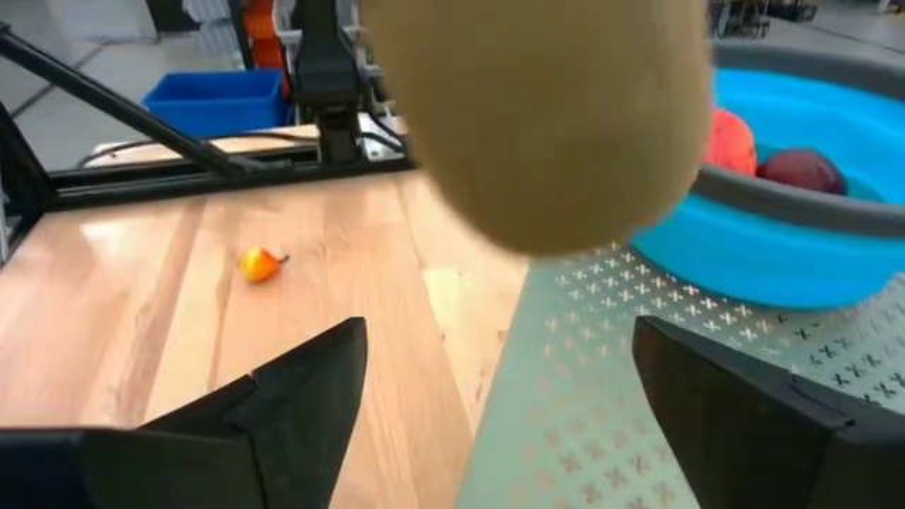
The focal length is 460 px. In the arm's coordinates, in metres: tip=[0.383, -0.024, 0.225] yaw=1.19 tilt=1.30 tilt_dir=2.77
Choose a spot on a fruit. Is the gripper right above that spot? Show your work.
Fruit: at (545, 113)
Going straight down, the gripper lands at: (491, 491)
Offset right in the image ≈ 0.004 m
Offset up in the image ≈ -0.016 m, after correcting for the viewing angle (in raw pixels, the point is above the landing spot)
Image right, in the arm's axes = (cos(yaw), sin(yaw)) = (cos(1.19), sin(1.19)) = (0.372, 0.928)
Image up, in the arm's axes = (-sin(yaw), cos(yaw)) = (-0.928, 0.372)
Move = offset right × image right + offset up × image up = 0.004 × (0.372, 0.928) + (-0.016) × (-0.928, 0.372) = (0.016, -0.002) m
New position = tip + move = (0.383, -0.024) + (0.016, -0.002) = (0.399, -0.026) m
Distance to move = √(0.016² + (-0.002)²) = 0.016 m
Lined up (within 0.02 m)? 0.016 < 0.02, so yes
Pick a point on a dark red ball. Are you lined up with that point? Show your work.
Dark red ball: at (806, 170)
Going straight down, the gripper lands at: (491, 491)
Offset right in the image ≈ 0.174 m
Offset up in the image ≈ 0.144 m
Image right, in the arm's axes = (cos(yaw), sin(yaw)) = (cos(1.19), sin(1.19)) = (0.372, 0.928)
Image up, in the arm's axes = (-sin(yaw), cos(yaw)) = (-0.928, 0.372)
Move = offset right × image right + offset up × image up = 0.174 × (0.372, 0.928) + 0.144 × (-0.928, 0.372) = (-0.069, 0.215) m
New position = tip + move = (0.383, -0.024) + (-0.069, 0.215) = (0.314, 0.191) m
Distance to move = √((-0.069)² + 0.215²) = 0.226 m
Lined up (within 0.02 m)? 0.226 ≥ 0.02, so no
